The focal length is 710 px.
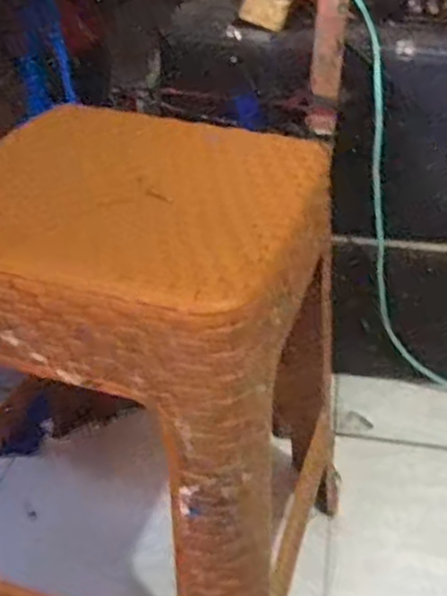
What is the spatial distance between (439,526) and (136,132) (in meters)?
0.592

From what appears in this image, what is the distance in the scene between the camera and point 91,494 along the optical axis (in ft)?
3.077

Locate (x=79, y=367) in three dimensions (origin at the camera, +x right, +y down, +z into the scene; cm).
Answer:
(-9.2, 4.2, 46.8)

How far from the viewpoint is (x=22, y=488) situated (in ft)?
2.882

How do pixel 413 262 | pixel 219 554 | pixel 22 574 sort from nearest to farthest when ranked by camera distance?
pixel 219 554, pixel 22 574, pixel 413 262

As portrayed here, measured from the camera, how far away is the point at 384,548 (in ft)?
2.807

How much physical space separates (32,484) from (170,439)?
47.4 centimetres

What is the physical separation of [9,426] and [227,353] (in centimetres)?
52.3

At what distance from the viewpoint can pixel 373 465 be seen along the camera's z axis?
961mm

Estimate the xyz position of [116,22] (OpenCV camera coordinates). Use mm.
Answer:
(-124, -319, 796)

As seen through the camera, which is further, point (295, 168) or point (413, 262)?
point (413, 262)

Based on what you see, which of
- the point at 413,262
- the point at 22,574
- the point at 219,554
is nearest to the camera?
the point at 219,554

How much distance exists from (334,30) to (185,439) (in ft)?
1.630

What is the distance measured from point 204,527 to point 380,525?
0.434m

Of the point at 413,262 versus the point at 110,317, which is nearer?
the point at 110,317

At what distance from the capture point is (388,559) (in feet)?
2.767

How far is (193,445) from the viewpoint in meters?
0.473

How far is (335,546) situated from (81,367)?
50.1cm

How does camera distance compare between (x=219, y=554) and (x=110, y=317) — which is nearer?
(x=110, y=317)

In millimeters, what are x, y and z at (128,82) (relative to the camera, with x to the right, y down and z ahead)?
(-113, -258, 828)

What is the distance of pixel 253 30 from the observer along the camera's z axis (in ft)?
2.716

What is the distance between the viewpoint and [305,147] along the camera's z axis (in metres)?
0.613

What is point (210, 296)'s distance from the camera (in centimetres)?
43.4
